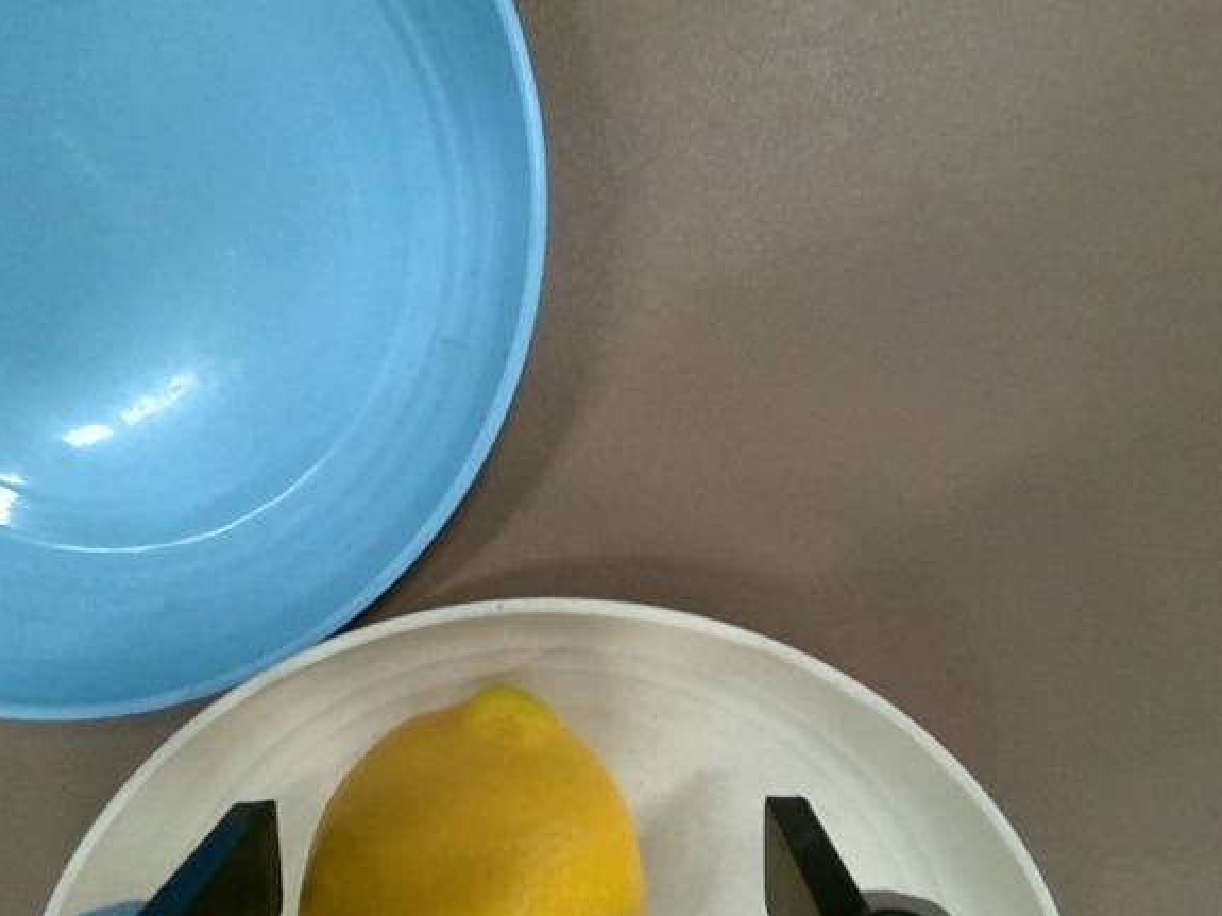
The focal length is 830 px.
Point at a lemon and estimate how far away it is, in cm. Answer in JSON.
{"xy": [477, 872], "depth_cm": 13.4}
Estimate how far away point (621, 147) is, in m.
0.175
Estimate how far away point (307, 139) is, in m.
0.167
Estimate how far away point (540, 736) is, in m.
0.156
